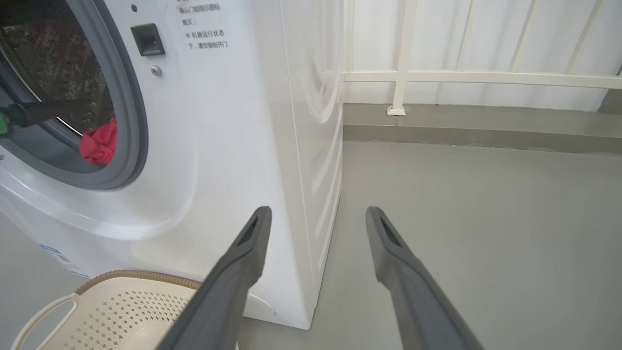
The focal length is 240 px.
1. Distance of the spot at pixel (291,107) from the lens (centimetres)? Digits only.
22.3
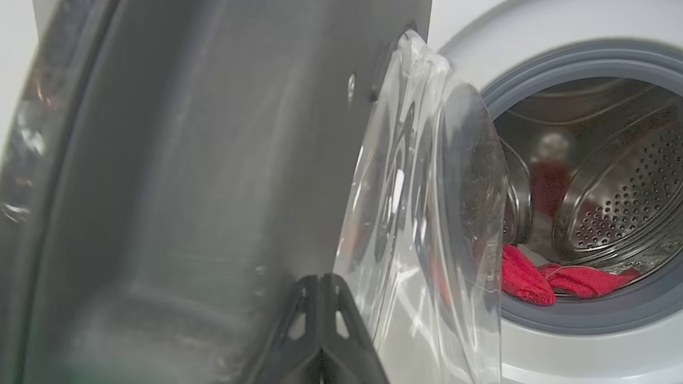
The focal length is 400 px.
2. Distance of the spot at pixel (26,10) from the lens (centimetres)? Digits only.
128.2
